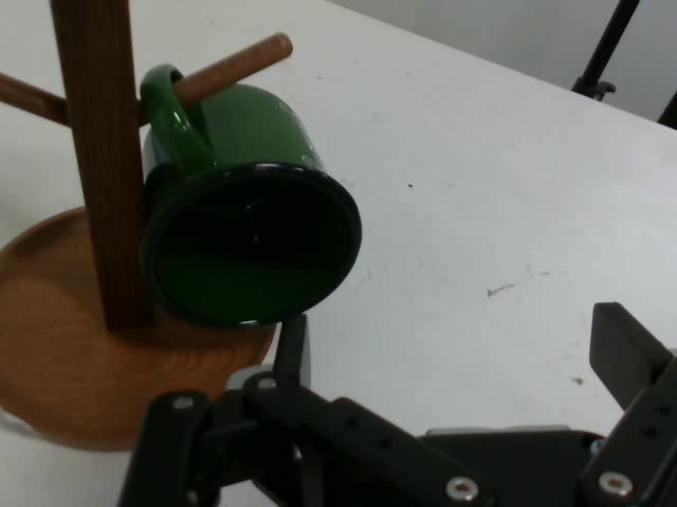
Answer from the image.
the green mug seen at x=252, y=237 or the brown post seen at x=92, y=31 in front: brown post
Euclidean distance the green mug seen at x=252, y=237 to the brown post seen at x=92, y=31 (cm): 14.9
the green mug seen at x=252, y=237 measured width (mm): 84
